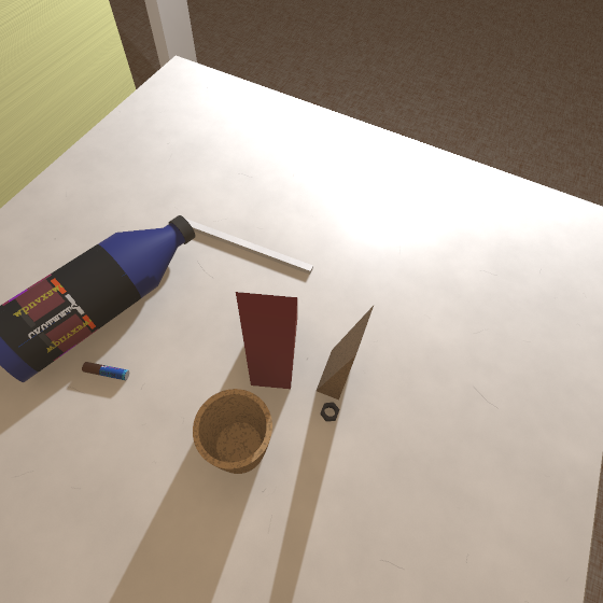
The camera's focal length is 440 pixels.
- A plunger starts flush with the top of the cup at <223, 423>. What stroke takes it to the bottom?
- 64 mm.
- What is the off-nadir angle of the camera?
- 30 degrees.
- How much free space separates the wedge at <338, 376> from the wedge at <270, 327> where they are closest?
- 25 mm.
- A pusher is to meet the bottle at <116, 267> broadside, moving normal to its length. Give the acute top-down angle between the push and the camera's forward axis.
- 46 degrees.
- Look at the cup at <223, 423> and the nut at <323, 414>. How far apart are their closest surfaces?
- 56 mm.
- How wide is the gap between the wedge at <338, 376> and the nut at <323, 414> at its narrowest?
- 7 mm.
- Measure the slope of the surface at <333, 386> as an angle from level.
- 90 degrees.
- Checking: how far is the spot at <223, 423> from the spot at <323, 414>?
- 94 mm.
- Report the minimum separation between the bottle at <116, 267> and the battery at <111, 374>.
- 18 mm.
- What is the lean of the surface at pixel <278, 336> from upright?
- 0 degrees.
